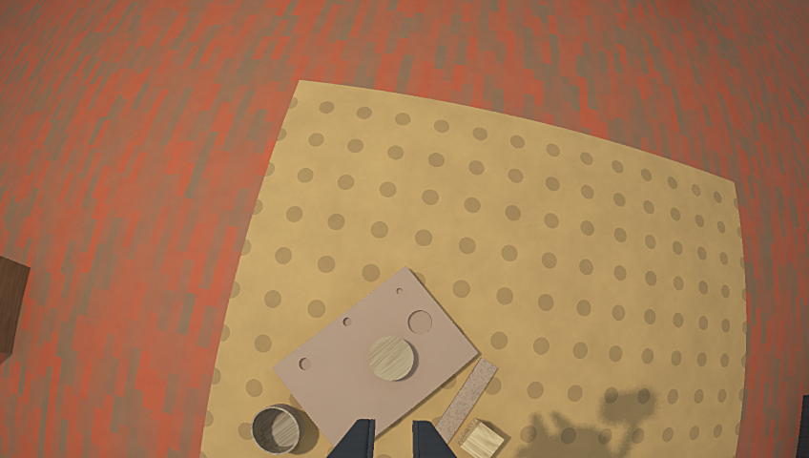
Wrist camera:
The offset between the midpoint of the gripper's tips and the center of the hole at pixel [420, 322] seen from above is 3.2 inches.
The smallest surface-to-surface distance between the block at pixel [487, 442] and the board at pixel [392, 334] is 2.5 inches.
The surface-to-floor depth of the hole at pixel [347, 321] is 0.2 inches.
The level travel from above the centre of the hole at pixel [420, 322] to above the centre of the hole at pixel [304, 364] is 5.9 inches.
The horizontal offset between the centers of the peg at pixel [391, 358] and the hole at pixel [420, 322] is 2.2 inches.
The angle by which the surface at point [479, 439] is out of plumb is 90 degrees.
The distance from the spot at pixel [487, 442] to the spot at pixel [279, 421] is 10.1 inches.
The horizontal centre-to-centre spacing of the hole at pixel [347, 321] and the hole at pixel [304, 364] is 2.9 inches.
